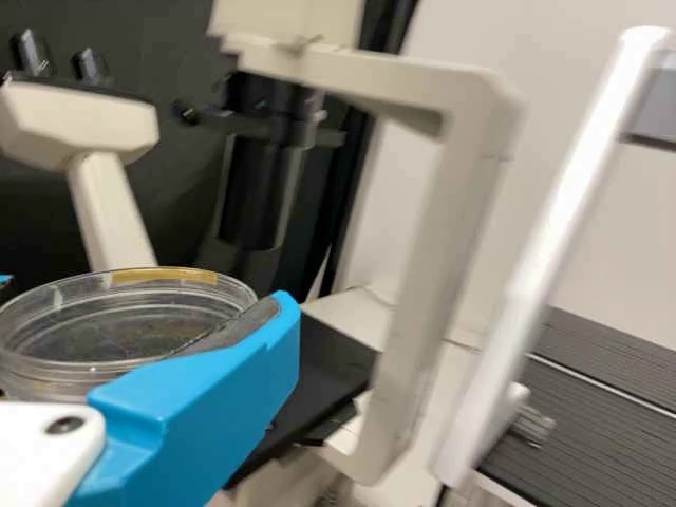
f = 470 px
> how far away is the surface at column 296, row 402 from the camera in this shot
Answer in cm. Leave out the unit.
29.6
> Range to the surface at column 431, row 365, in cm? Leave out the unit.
26.6
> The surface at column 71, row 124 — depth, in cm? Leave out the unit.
35.3
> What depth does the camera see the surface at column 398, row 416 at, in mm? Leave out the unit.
257
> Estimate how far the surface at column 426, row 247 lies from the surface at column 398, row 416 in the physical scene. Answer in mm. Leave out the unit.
94
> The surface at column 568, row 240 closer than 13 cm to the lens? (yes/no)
no
